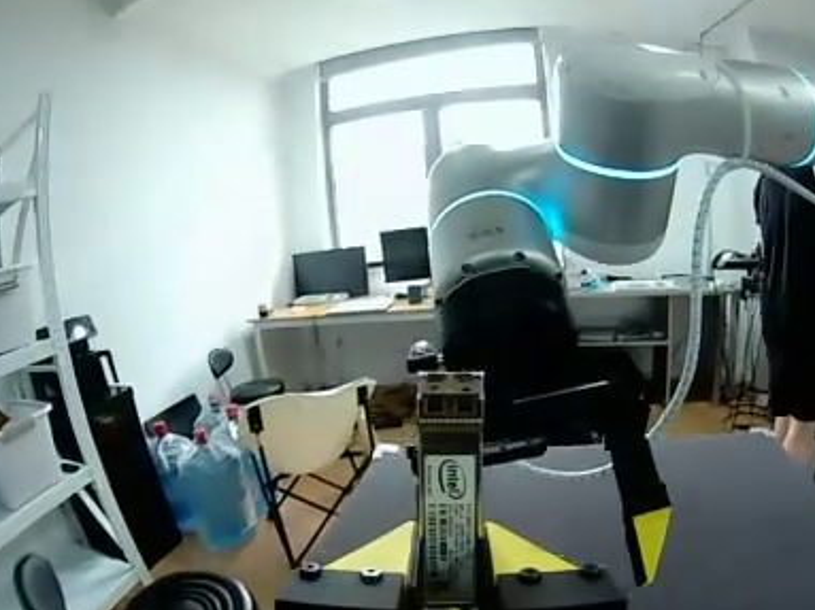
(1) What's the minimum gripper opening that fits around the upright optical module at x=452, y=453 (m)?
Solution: 0.016 m.
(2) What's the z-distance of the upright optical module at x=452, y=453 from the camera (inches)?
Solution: 4.3 in.
